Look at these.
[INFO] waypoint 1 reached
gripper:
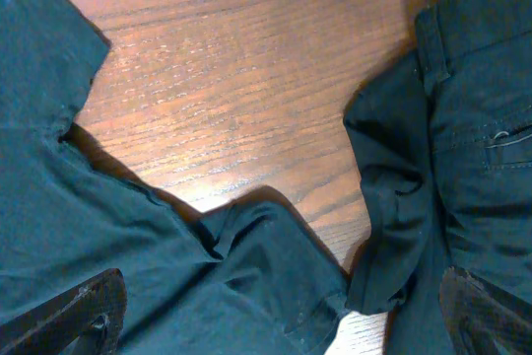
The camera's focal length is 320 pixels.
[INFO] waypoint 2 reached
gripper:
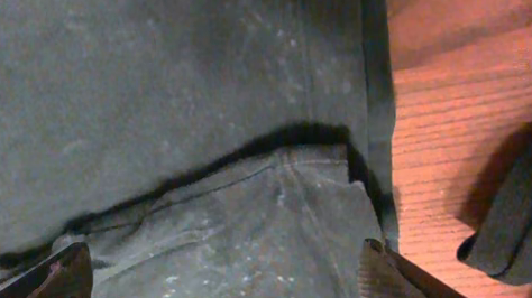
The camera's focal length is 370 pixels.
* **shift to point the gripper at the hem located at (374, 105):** 6.1 cm right, then 2.2 cm up.
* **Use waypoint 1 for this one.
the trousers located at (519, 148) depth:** 21.5 cm.
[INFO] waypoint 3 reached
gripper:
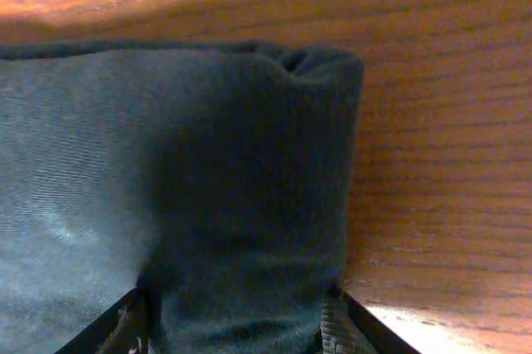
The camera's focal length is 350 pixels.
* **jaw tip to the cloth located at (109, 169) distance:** 5.2 cm.
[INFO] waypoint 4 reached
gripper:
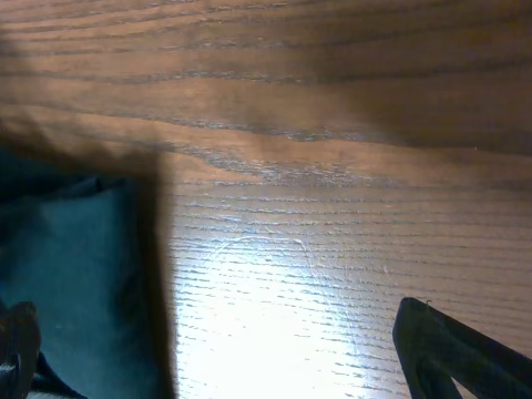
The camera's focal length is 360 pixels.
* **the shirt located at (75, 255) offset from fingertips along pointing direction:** 8.2 cm.
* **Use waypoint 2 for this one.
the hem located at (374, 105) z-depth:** 14.5 cm.
